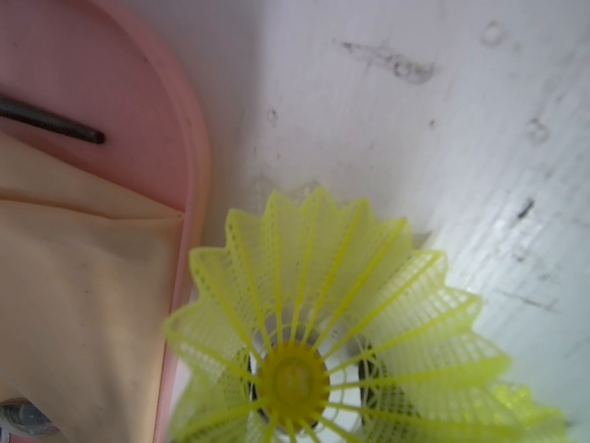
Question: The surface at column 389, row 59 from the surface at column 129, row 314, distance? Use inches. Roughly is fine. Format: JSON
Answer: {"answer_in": 5}

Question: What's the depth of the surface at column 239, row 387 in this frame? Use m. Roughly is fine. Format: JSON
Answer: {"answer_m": 0.08}

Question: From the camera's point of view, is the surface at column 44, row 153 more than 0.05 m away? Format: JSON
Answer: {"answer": true}

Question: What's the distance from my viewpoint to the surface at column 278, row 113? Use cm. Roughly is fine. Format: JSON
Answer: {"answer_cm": 7}

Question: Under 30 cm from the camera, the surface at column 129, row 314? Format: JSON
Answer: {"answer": true}

